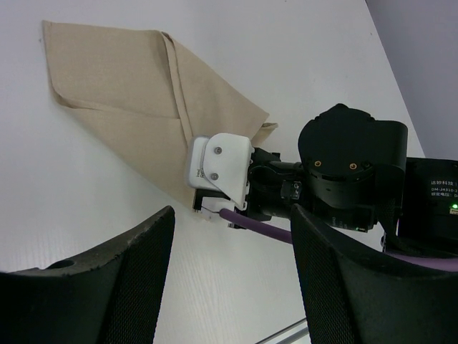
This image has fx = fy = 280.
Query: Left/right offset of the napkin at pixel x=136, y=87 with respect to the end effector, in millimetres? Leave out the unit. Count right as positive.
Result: -146
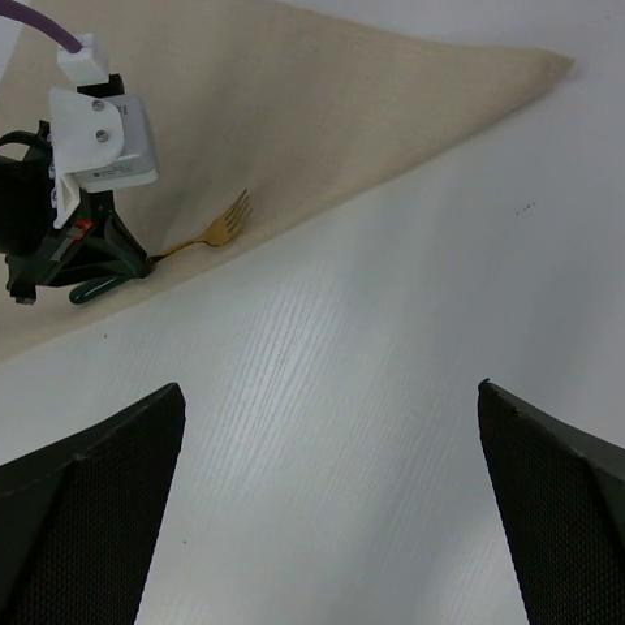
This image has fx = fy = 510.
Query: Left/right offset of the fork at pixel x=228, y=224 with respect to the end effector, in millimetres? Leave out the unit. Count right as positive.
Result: -79
